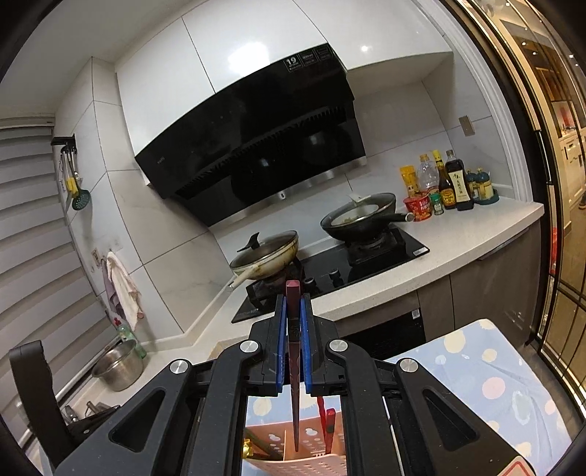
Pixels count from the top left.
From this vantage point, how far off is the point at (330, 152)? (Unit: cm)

95.5 cm

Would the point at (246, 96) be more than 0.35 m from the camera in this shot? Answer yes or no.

Yes

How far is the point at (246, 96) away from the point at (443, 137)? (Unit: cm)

103.1 cm

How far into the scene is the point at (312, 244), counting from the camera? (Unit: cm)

120.4 cm

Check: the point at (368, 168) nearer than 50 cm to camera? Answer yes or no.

No

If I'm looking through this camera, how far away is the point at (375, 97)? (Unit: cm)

94.9 cm

